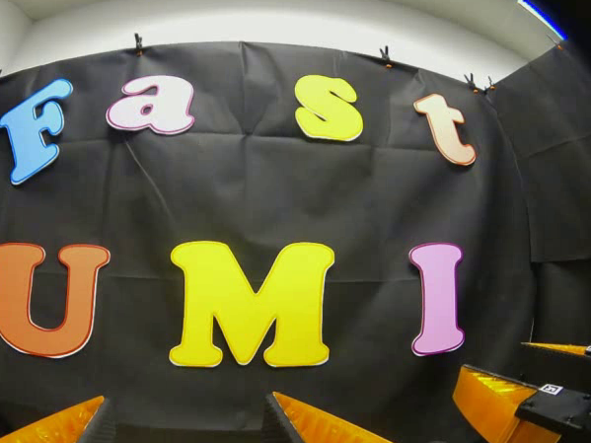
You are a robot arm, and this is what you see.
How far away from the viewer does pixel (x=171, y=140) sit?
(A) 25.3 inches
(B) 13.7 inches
A
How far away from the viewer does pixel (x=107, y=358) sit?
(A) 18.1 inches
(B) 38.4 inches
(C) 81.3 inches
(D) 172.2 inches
A
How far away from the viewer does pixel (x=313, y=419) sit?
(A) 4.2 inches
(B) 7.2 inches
A
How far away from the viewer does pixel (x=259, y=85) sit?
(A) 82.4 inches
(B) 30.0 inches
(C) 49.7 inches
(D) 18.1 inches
B
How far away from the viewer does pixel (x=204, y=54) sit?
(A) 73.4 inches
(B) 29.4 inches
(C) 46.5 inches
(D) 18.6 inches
B
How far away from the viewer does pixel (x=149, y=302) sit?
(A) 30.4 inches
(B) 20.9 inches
B
